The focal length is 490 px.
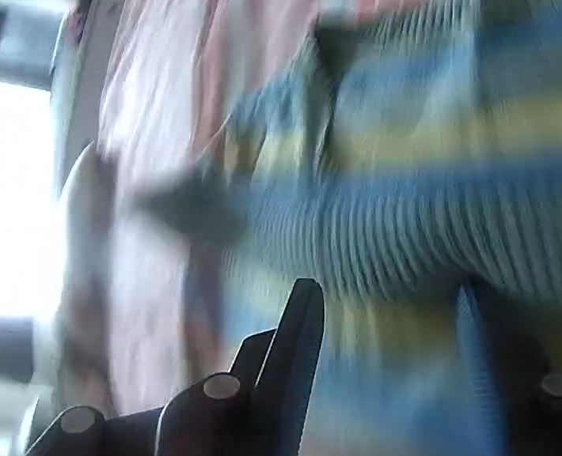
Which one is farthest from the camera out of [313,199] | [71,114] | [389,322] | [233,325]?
[71,114]

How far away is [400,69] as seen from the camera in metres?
0.15

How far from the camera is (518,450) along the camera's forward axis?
6.8 cm

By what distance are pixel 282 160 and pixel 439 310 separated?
10.2 cm

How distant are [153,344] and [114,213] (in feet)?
0.95

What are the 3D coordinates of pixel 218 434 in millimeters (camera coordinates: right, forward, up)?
(-12, 79, -36)

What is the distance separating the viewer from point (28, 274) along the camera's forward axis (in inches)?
94.39

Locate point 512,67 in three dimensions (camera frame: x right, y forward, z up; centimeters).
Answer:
(5.6, 10.6, 3.9)

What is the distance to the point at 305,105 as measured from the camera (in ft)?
0.62

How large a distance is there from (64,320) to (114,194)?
0.24 meters

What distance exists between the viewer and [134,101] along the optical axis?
23.47 inches

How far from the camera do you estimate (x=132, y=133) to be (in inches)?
22.55

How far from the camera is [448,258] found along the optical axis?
4.72 inches

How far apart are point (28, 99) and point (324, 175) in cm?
273.4

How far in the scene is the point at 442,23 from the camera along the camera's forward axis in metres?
0.13

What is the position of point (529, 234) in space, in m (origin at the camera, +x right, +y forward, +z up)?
(0.055, 0.099, -0.002)

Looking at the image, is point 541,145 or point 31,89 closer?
point 541,145

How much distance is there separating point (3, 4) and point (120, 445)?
113.21 inches

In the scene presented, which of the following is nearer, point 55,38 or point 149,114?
point 149,114

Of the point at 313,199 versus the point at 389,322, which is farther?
the point at 313,199

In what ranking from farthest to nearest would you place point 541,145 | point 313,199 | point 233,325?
point 233,325
point 313,199
point 541,145

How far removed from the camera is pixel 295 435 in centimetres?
8.7

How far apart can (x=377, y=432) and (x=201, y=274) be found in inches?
7.28
